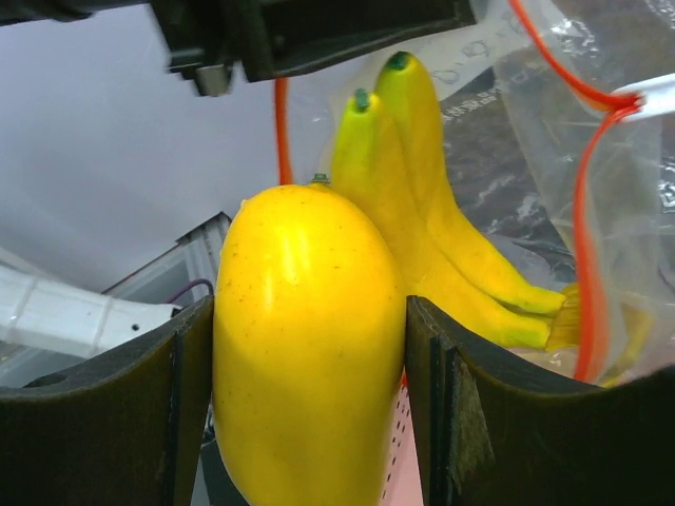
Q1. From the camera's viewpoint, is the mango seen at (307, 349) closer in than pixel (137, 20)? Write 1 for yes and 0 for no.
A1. 1

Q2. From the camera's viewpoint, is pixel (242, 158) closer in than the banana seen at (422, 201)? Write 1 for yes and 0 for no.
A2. 0

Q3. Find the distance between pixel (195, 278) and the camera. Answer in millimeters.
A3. 658 mm or so.

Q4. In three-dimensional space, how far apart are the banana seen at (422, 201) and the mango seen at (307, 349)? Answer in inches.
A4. 3.8 in

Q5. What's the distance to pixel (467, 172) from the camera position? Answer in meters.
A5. 0.558 m or so.

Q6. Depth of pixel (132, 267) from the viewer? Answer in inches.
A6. Approximately 27.9 in.

